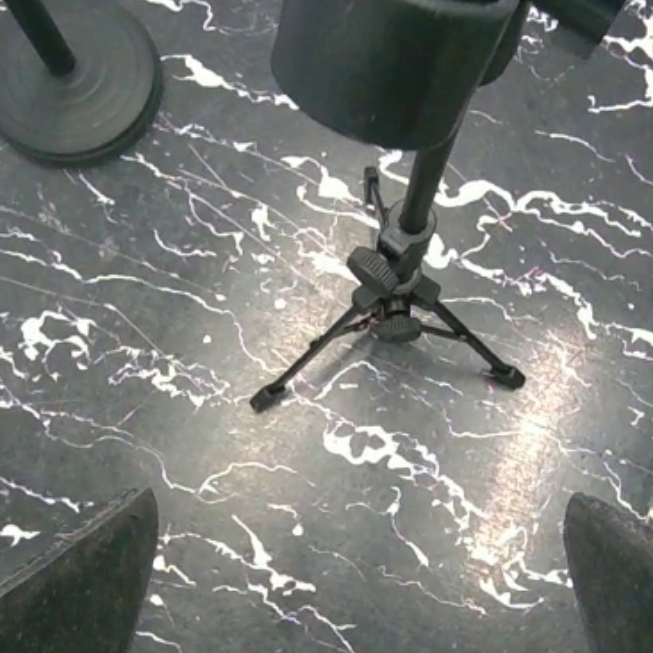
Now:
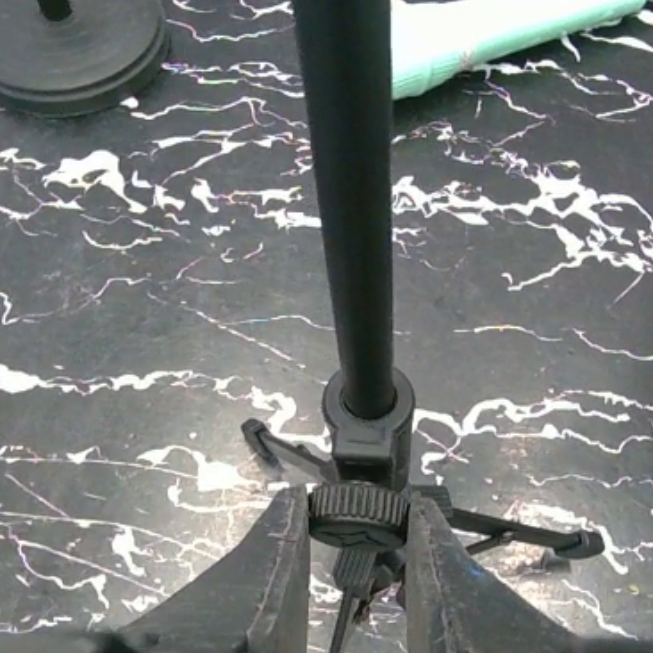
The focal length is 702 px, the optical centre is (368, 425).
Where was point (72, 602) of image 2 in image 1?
[218, 244]
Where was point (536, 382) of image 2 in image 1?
[582, 188]
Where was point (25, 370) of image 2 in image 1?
[215, 70]
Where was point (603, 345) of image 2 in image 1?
[644, 175]
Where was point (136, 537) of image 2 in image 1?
[269, 214]
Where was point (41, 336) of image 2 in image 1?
[230, 47]
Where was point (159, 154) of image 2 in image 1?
out of view
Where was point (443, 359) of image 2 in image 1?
[519, 150]
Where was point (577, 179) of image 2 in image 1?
out of view
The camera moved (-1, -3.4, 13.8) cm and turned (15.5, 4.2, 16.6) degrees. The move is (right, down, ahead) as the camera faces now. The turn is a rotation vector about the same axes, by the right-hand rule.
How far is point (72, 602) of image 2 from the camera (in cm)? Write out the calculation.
Match in image 1: (218, 244)
Lens distortion: small
With the camera's turn undone = (218, 244) rotated by (-15.5, -4.2, -16.6) degrees = (150, 491)
Shift in y = 491 − 602 = -111 px
Pixels from centre = 491 − 425 = 66 px
Depth = (focal length × move down − pixels from centre × move ahead) / shift = (702 × (-3.4) − 66 × 13.8) / (-111) = (-2386.8 − 910.8) / (-111) = -3297.6 / (-111) = 29.7 cm
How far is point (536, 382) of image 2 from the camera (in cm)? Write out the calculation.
Match in image 1: (582, 188)
Lens distortion: small
With the camera's turn undone = (582, 188) rotated by (-15.5, -4.2, -16.6) degrees = (472, 347)
Shift in x = 472 − 536 = -64 px
Pixels from centre = 472 − 368 = 104 px
Depth = (focal length × move right − pixels from centre × move ahead) / shift = (702 × (-1) − 104 × 13.8) / (-64) = (-702 − 1435.2) / (-64) = -2137.2 / (-64) = 33.4 cm
